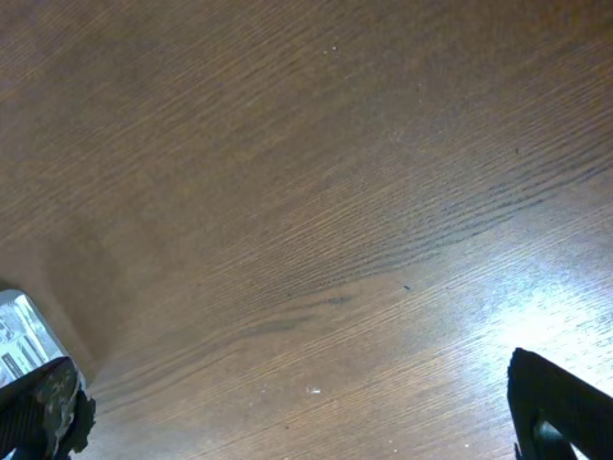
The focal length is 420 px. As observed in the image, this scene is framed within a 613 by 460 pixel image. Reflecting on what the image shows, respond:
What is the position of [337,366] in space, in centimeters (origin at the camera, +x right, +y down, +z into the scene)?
(2.5, 11.2, 34.5)

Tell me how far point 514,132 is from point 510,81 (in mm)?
35

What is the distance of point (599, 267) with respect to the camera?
0.32 metres

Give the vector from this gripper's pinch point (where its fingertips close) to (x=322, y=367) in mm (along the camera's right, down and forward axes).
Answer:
(20, 79, 251)

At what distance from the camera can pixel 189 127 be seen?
0.31m

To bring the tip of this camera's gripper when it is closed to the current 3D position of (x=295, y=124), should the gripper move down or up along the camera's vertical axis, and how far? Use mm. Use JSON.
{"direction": "up", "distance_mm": 112}

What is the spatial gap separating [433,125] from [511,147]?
5.8cm

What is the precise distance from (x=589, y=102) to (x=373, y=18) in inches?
6.32

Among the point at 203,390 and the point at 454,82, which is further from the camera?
the point at 203,390

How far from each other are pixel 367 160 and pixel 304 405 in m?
0.21

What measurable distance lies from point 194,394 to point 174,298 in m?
0.09

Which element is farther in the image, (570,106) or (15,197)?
(15,197)

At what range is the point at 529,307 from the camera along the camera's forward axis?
0.33m

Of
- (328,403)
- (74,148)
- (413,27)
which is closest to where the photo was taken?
(413,27)

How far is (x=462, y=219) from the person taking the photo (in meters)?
0.32

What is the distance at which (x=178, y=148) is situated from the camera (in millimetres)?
312

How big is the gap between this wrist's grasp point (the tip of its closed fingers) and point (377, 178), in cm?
23.8

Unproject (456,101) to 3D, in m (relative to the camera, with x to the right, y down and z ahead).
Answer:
(0.106, -0.091, 0.301)

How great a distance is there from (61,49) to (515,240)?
1.220 feet

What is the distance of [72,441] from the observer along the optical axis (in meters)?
0.09

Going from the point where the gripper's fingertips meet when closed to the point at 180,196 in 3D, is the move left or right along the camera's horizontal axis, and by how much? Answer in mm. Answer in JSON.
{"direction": "left", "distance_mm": 92}

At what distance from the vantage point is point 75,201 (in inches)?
12.73

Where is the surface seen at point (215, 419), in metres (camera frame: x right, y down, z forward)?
(-0.081, 0.167, 0.360)

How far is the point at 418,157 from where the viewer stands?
0.31 meters

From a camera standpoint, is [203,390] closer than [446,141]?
No

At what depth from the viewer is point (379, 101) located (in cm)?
30.2

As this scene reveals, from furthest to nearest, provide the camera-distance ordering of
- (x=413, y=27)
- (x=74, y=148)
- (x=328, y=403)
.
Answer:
(x=328, y=403)
(x=74, y=148)
(x=413, y=27)
